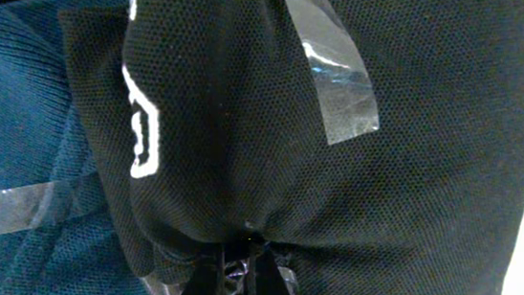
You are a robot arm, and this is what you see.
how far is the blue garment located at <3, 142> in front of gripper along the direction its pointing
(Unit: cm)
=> 0.7 cm
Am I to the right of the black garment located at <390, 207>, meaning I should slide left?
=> Nope
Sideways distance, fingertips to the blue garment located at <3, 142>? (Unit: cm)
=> Left by 6.1 cm
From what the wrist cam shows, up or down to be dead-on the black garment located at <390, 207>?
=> Up
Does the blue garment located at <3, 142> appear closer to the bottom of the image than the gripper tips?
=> Nope
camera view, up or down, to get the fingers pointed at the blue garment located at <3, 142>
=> Up
